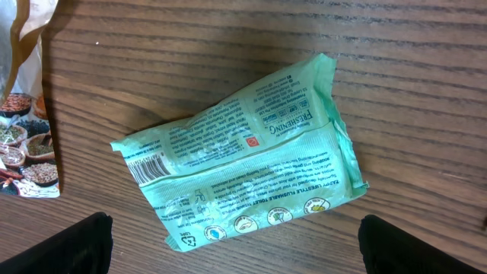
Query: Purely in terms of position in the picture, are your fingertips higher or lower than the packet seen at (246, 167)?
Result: Lower.
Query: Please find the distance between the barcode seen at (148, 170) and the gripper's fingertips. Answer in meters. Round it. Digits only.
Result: 0.06
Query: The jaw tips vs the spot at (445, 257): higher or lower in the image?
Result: Higher.
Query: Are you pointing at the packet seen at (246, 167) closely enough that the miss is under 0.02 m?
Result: Yes.
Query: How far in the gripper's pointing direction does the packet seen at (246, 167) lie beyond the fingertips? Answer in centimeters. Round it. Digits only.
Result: 3
